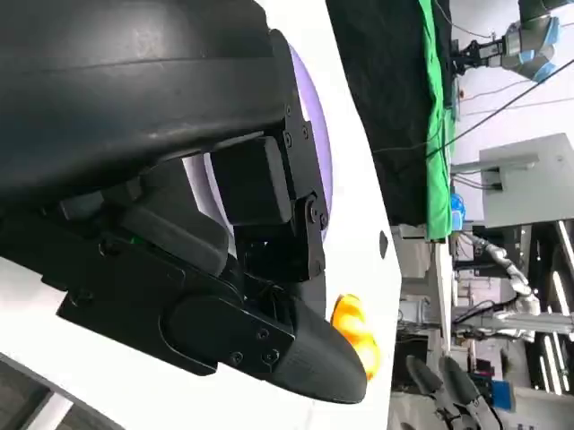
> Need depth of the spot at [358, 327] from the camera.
Roughly 404 millimeters from the viewpoint.
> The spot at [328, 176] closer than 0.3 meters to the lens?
No
